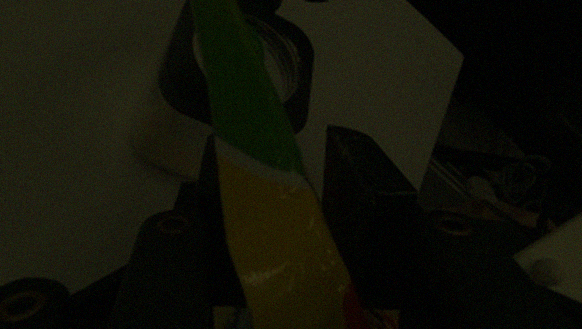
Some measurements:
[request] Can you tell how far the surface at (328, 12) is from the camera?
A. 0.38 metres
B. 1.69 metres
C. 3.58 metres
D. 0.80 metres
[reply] A.
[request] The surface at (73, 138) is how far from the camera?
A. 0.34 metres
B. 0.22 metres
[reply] B.
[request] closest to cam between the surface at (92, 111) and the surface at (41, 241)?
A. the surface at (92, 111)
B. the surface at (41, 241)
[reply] B.
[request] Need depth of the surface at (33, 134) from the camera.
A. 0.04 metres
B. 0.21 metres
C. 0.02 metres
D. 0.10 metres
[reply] B.
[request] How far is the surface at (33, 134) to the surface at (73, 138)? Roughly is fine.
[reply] 0.02 metres
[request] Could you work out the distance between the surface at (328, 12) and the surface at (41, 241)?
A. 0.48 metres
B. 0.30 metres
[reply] B.
